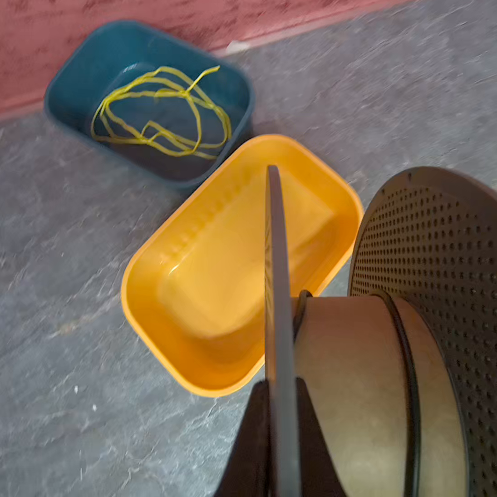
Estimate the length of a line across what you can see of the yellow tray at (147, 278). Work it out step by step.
Physical size ≈ 24.7 cm
Edges: (158, 359), (322, 161)
Size in pixels = sqrt((322 - 158)^2 + (359 - 161)^2) = 257 px
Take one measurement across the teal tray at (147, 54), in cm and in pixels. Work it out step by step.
Physical size ≈ 16.2 cm
Edges: (122, 158), (184, 42)
Size in pixels = sqrt((184 - 122)^2 + (158 - 42)^2) = 132 px
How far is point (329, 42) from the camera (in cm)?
46.2
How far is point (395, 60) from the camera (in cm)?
44.9
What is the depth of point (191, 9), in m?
0.42
